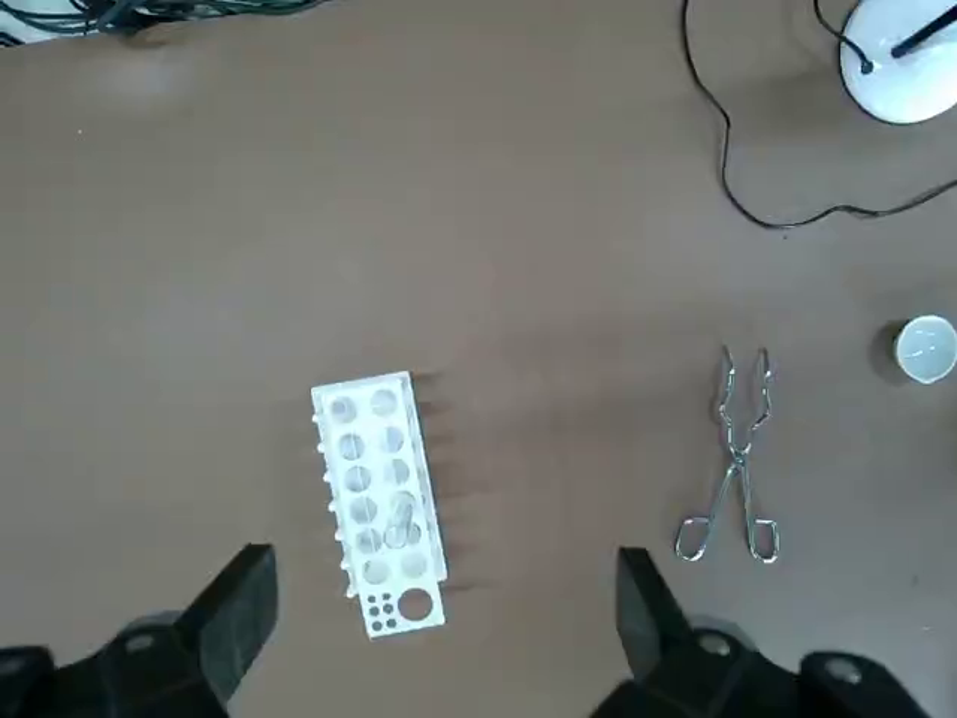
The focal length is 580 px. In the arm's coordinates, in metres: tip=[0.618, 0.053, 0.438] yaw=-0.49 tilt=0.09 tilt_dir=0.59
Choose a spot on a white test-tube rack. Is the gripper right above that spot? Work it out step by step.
White test-tube rack: pixel (379, 501)
Going straight down, the gripper lands at: (462, 397)
Offset right in the image ≈ -0.071 m
Offset up in the image ≈ -0.081 m
Image right, in the arm's axes = (cos(yaw), sin(yaw)) = (cos(-0.49), sin(-0.49)) = (0.882, -0.471)
Image up, in the arm's axes = (-sin(yaw), cos(yaw)) = (0.471, 0.882)
Move = offset right × image right + offset up × image up = -0.071 × (0.882, -0.471) + (-0.081) × (0.471, 0.882) = (-0.101, -0.038) m
Target = tip + move = (0.618, 0.053) + (-0.101, -0.038) = (0.517, 0.015) m
Distance to move = √((-0.101)² + (-0.038)²) = 0.108 m
Lined up (within 0.02 m)? 0.108 ≥ 0.02, so no
